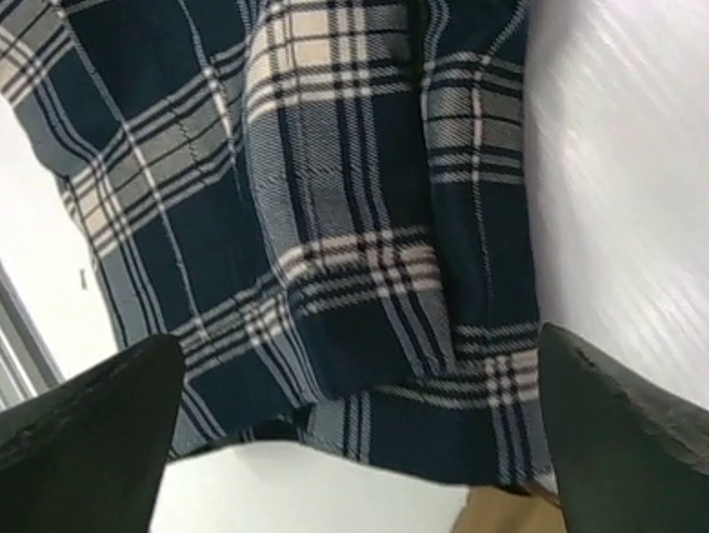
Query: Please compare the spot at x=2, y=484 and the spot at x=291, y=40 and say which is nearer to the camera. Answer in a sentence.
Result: In the depth comparison of the spot at x=2, y=484 and the spot at x=291, y=40, the closer one is the spot at x=2, y=484.
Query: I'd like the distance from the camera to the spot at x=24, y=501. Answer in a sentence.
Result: Along the camera's viewing axis, the spot at x=24, y=501 is 8.6 centimetres out.
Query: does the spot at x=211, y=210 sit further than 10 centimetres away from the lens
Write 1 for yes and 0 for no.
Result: 1
